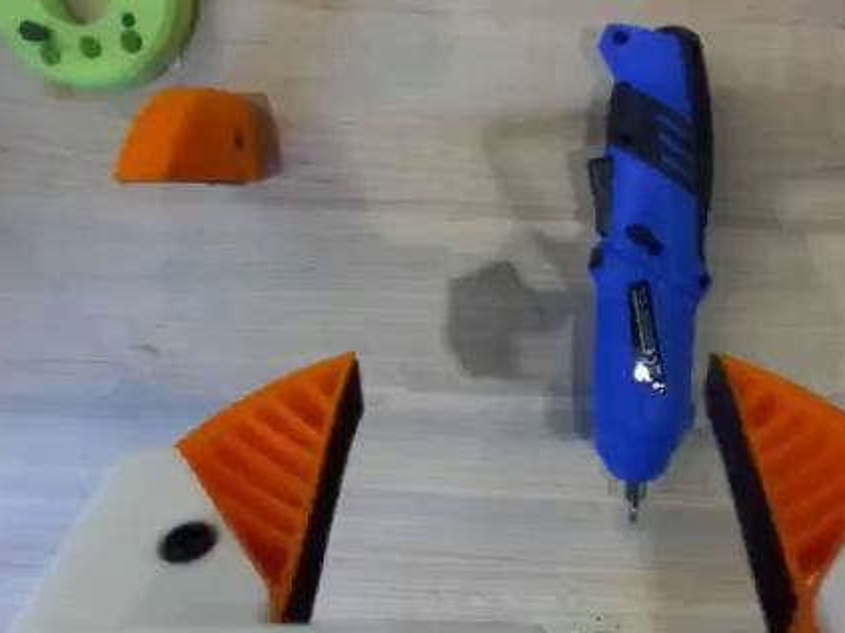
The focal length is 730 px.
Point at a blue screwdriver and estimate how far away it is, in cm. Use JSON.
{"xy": [654, 166], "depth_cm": 31.0}
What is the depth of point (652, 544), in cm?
39.1
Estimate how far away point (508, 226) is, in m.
0.35
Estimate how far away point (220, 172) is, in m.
0.30
